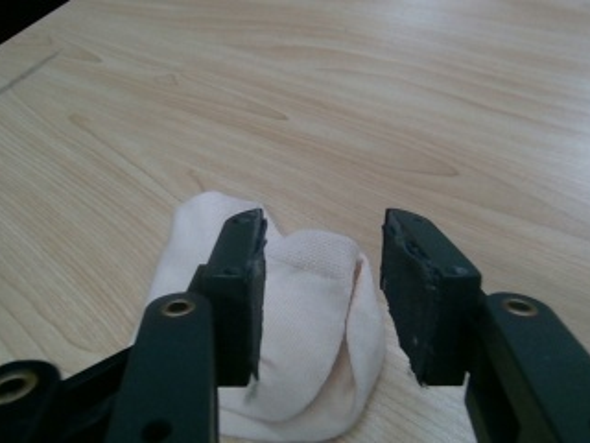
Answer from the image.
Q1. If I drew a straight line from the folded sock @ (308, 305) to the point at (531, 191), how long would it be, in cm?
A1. About 11.3 cm apart.

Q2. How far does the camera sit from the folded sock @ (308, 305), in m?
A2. About 0.139 m from the camera.

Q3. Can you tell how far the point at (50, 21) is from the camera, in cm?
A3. I'd say 36.6 cm.

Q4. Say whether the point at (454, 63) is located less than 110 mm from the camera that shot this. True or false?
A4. False

